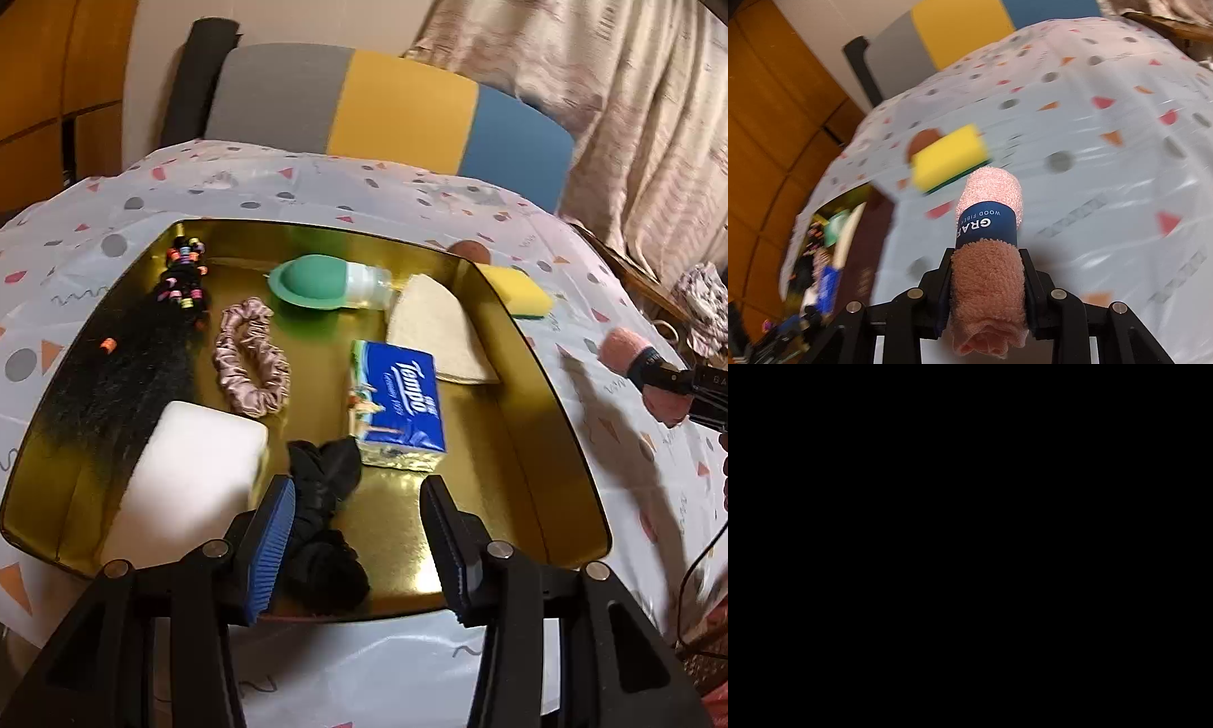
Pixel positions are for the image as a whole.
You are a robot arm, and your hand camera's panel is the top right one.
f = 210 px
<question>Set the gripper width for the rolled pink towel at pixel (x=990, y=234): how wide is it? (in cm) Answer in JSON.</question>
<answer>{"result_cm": 3.2}</answer>
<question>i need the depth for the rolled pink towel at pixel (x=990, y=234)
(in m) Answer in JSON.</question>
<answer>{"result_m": 0.099}</answer>
